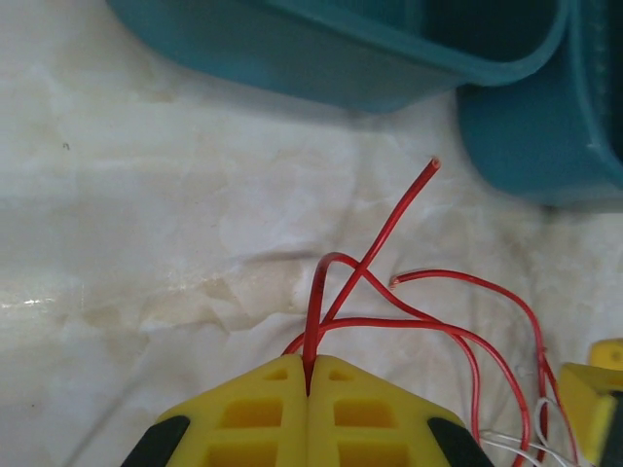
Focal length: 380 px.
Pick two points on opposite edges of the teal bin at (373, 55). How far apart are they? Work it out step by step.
True size ≈ 12.6 cm
Opposite edges: (165, 55), (550, 55)
Size in pixels = 550 − 165 = 385 px
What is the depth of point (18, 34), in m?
0.115
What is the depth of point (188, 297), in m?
0.132
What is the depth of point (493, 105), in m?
0.169
